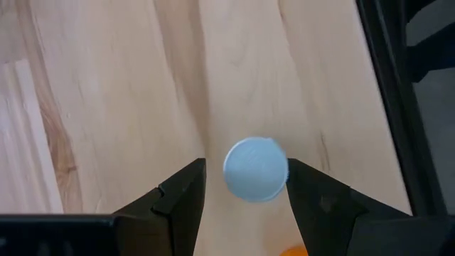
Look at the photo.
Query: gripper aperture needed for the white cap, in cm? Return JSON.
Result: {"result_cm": 2.5}
